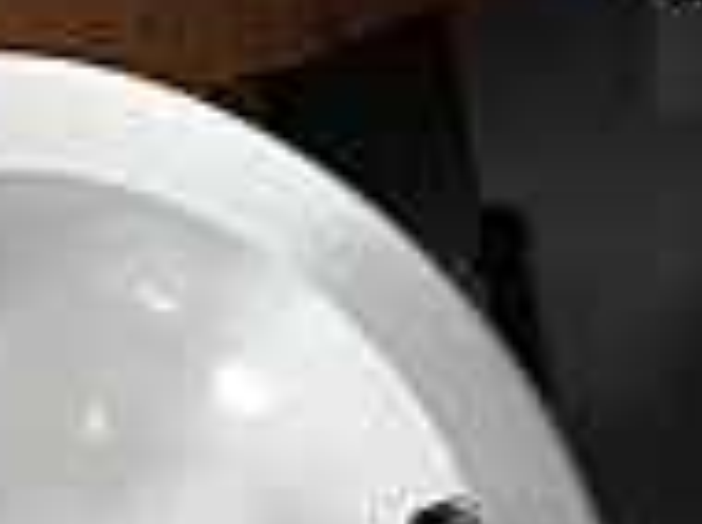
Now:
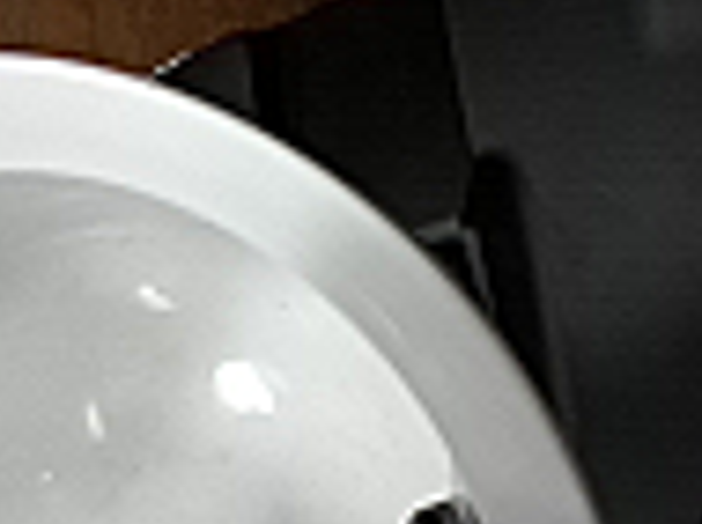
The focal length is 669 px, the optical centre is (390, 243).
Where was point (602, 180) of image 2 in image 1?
[610, 235]
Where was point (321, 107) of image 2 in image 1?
[332, 148]
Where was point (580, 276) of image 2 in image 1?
[587, 330]
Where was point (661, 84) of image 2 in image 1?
[669, 143]
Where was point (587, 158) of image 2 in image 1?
[596, 213]
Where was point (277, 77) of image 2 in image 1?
[289, 117]
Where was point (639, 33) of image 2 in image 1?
[648, 91]
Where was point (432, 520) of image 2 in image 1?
on the gripper
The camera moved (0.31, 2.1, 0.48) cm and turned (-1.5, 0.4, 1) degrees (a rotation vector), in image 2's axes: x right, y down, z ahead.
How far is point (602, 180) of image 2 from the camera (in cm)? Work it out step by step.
Match in image 1: (610, 235)
Lens distortion: small
With the camera's turn undone = (610, 235) rotated by (1.5, -0.4, -1) degrees = (605, 214)
Shift in y = 214 - 180 = 34 px
Pixels from centre = 214 - 243 = -29 px
Depth = (focal length * move down - pixels from centre * move ahead) / shift = (669 * 2.1 - (-29) * 0.48) / 34 = (1404.9 - (-13.92)) / 34 = 1418.82 / 34 = 41.7 cm
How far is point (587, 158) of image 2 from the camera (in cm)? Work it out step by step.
Match in image 1: (596, 213)
Lens distortion: small
With the camera's turn undone = (596, 213) rotated by (1.5, -0.4, -1) degrees = (591, 192)
Shift in y = 192 - 158 = 34 px
Pixels from centre = 192 - 243 = -51 px
Depth = (focal length * move down - pixels from centre * move ahead) / shift = (669 * 2.1 - (-51) * 0.48) / 34 = (1404.9 - (-24.48)) / 34 = 1429.38 / 34 = 42.0 cm
